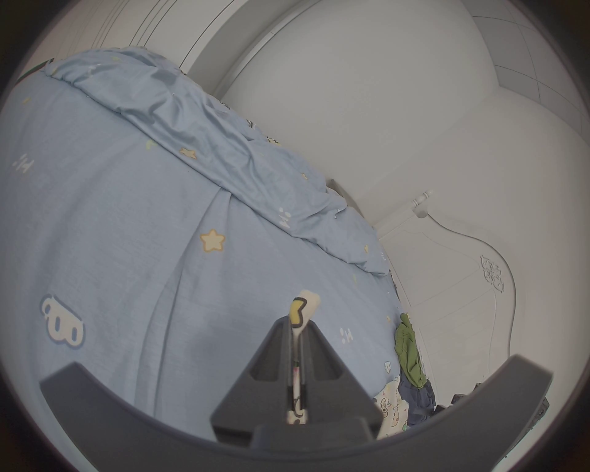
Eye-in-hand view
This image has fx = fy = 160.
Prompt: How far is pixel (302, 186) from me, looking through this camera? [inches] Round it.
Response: Around 17 in.

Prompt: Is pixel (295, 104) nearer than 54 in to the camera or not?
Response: Yes

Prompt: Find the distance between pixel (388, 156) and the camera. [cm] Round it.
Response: Around 127 cm.

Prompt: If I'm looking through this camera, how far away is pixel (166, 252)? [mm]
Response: 145 mm, roughly.

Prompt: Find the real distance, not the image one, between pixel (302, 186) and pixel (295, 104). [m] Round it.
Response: Roughly 0.97 m in a straight line.

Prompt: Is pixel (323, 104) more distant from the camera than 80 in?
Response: No

